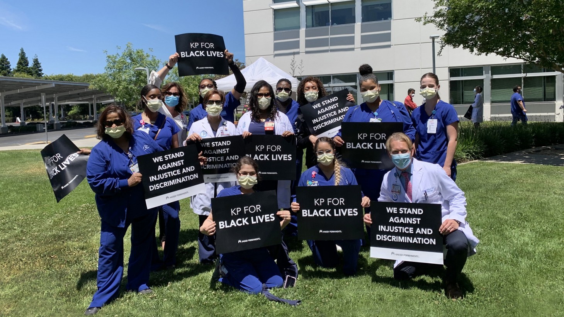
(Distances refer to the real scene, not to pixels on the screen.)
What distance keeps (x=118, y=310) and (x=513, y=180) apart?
28.5 ft

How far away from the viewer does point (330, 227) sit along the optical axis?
4305 millimetres

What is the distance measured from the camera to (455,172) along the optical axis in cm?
507

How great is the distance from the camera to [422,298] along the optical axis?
12.7 ft

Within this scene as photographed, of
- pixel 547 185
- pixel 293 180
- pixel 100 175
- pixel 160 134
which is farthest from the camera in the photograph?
pixel 547 185

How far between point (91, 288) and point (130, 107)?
48892 millimetres

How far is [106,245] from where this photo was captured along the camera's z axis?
3.91 m

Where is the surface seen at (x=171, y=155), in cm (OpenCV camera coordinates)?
(-122, -3, 429)

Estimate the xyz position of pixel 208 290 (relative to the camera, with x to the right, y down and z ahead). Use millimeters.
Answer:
(-815, 1459, 4309)

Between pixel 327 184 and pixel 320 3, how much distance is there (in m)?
23.5

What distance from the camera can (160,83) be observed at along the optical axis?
539 cm

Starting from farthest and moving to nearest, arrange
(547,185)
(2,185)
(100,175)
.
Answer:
(2,185)
(547,185)
(100,175)

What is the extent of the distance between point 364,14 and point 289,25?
16.5 feet

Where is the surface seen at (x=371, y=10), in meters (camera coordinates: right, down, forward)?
(5.79, -9.58, 25.19)

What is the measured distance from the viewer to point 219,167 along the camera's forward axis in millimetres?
4898

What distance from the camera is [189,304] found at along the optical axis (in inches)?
157

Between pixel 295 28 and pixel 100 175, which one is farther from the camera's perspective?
pixel 295 28

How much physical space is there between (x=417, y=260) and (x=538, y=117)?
24.7 meters

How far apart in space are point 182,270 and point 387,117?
3.25 meters

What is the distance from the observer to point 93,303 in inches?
154

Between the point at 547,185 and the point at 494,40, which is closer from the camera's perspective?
the point at 547,185

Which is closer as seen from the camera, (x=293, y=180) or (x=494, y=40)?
(x=293, y=180)

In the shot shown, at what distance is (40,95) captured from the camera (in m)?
49.1
